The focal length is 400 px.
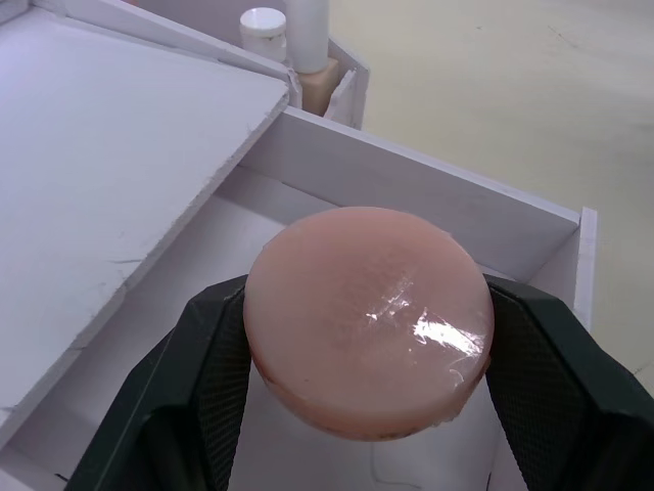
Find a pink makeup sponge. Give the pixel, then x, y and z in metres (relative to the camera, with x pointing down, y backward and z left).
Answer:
(368, 317), at (0.016, -0.083, -0.009)

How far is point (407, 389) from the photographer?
2.93 inches

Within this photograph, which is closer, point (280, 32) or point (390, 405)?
point (390, 405)

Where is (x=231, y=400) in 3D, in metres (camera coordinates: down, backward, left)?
(0.030, -0.077, 0.018)

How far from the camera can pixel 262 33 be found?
19.2 centimetres

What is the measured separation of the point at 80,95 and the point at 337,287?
0.408ft

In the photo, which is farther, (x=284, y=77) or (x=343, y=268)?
(x=284, y=77)

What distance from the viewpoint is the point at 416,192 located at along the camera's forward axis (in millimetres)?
152

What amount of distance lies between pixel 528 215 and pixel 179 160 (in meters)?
0.119

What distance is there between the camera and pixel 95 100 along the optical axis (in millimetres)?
143

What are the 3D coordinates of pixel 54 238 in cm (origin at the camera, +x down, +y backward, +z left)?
(-0.1, -10.8, 7.3)

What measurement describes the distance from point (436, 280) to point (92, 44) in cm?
16.7

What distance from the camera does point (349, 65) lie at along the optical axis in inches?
10.33

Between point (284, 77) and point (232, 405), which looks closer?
point (232, 405)

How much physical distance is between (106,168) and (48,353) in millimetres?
60

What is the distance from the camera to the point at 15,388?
0.083m

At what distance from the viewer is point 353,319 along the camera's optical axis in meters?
0.083

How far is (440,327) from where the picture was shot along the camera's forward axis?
0.082 metres
